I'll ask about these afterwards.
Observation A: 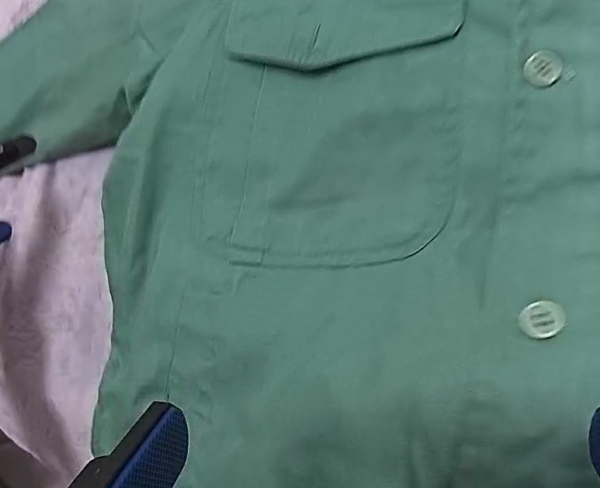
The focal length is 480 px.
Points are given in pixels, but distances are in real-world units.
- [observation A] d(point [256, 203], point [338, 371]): 9.1cm.
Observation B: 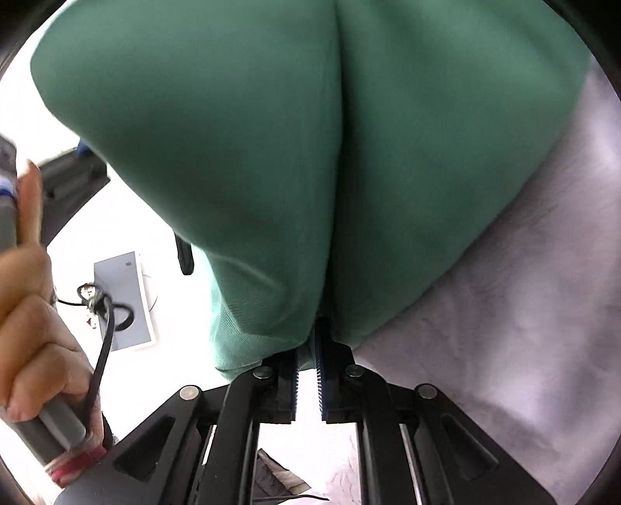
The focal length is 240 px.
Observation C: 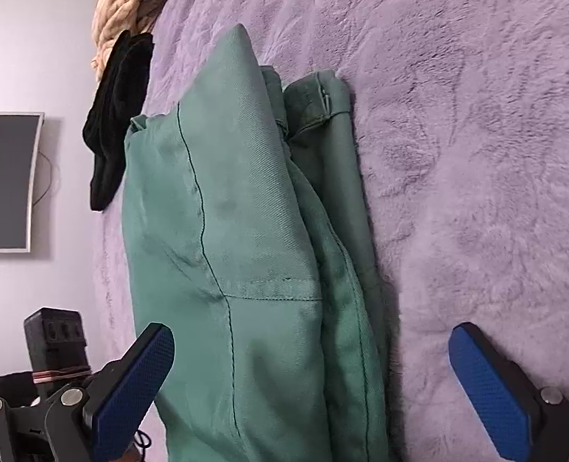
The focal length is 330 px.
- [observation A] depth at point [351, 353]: 18.7cm.
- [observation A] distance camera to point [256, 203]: 23.3cm.
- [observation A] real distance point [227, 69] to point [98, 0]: 19.9cm.
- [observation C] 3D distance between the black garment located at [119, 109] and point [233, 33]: 45.3cm.
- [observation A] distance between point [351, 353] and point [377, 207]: 6.4cm.
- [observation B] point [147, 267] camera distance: 152.8cm.
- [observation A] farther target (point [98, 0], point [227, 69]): Point [98, 0].
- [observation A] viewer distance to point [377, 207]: 20.4cm.
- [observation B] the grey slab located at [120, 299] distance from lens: 130.7cm.
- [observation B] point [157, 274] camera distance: 154.5cm.
